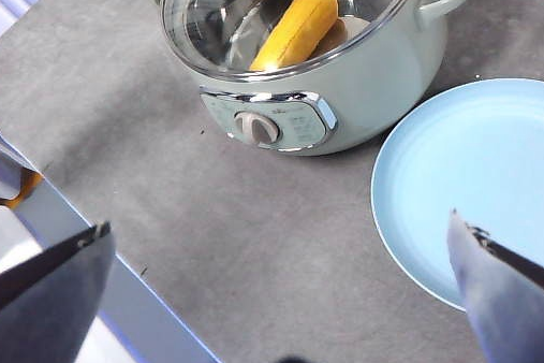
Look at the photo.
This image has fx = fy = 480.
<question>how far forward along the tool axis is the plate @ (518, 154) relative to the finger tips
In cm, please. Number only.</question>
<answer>25.2</answer>
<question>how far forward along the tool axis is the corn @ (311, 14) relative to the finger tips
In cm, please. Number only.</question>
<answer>35.1</answer>
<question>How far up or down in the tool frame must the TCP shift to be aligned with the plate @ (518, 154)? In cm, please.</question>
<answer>down 8.2</answer>
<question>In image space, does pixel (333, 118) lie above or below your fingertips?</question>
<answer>above</answer>
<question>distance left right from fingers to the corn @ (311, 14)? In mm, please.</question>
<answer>right 26</answer>
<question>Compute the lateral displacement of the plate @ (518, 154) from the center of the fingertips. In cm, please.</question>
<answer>right 19.2</answer>
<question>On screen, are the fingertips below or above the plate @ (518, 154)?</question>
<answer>below</answer>
